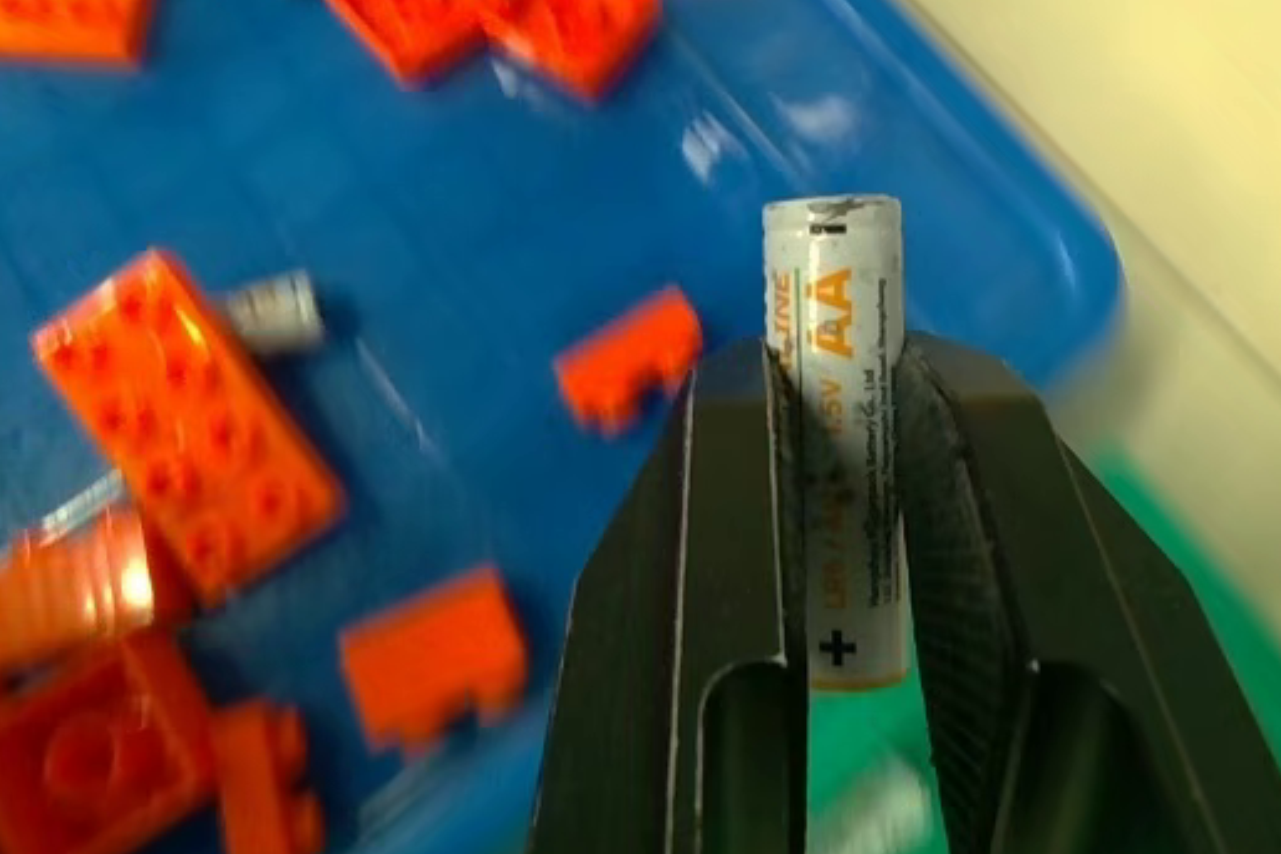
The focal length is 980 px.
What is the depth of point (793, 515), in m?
0.068
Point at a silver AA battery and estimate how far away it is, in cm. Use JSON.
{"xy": [835, 465], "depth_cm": 9.2}
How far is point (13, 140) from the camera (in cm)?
21.9
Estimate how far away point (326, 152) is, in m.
0.224
